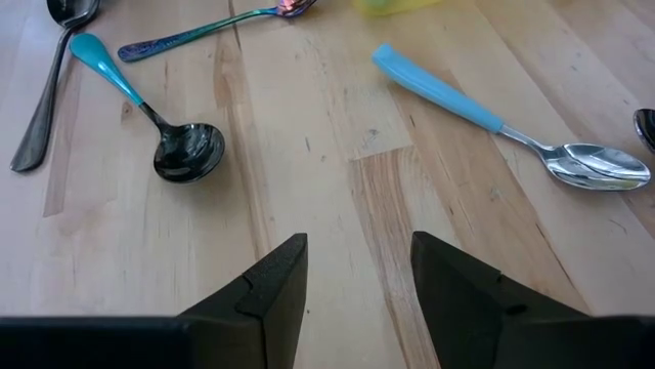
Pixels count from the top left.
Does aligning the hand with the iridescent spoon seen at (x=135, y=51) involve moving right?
no
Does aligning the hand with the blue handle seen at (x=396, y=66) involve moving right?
yes
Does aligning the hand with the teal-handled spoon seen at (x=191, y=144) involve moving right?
no
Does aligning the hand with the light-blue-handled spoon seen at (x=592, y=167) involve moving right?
yes
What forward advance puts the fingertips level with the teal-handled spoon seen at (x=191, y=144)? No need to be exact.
0.08 meters
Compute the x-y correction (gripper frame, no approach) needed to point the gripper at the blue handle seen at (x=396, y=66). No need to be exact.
right: 0.03 meters, up: 0.06 meters
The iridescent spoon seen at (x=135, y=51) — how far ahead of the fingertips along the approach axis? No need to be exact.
0.17 meters
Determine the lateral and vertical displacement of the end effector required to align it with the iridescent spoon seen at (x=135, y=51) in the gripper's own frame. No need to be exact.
left: 0.16 meters, up: 0.07 meters
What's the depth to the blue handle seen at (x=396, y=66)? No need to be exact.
0.20 meters
